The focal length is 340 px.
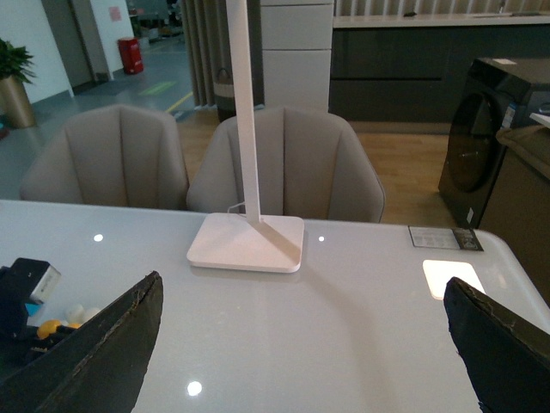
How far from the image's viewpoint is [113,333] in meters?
0.074

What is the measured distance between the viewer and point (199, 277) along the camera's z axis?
2.134ft

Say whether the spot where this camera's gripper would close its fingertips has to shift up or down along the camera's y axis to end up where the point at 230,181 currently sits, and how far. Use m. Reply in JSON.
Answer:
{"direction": "up", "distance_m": 0.100}

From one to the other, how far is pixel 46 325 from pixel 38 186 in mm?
680

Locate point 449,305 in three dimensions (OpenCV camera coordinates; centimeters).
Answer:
(5.0, 2.7, 9.7)

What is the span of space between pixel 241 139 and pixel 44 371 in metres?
0.603

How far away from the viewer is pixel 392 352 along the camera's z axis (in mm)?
508

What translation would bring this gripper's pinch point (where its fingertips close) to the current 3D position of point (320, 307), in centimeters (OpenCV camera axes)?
(7.0, 14.3, 48.5)

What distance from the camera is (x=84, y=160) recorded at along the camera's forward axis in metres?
0.993

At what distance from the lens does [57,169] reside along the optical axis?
3.188 ft

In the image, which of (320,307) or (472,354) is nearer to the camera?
(472,354)

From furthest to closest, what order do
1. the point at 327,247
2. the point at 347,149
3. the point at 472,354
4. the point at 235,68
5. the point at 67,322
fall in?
the point at 347,149
the point at 327,247
the point at 235,68
the point at 67,322
the point at 472,354

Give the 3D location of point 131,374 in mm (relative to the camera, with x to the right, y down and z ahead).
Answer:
(-35, 40, 82)

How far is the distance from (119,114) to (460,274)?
95.1 centimetres

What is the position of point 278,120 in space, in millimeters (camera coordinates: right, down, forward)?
(9, -233, 882)

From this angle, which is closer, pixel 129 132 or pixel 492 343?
pixel 492 343

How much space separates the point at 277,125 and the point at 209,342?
56.6 cm

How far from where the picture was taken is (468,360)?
3.46 inches

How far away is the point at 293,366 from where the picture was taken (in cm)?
49.2

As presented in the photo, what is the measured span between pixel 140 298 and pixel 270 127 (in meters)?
0.838

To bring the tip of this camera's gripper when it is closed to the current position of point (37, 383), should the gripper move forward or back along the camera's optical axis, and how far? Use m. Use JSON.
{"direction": "back", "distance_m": 0.040}

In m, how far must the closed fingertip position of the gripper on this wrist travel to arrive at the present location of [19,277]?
0.418

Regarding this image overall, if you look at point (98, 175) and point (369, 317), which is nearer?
point (369, 317)

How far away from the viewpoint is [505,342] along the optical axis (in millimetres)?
76

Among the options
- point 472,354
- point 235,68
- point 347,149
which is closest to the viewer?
point 472,354

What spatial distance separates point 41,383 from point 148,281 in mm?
35

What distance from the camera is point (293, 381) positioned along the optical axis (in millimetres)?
474
